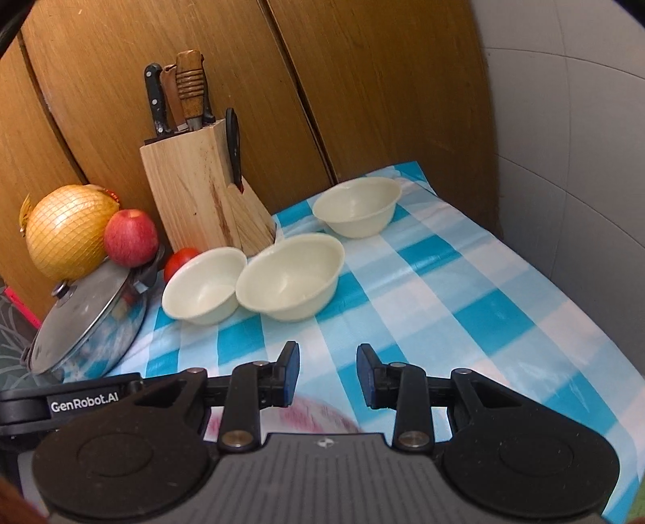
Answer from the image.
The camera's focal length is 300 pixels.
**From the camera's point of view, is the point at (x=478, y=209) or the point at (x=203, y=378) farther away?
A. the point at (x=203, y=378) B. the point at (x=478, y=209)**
B

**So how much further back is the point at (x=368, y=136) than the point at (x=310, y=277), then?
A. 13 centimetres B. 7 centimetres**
A

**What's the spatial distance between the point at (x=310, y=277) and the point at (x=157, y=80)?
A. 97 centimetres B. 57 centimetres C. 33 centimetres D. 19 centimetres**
C

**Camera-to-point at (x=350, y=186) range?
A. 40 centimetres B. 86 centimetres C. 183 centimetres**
A

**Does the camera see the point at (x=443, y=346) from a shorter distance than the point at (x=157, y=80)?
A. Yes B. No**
A

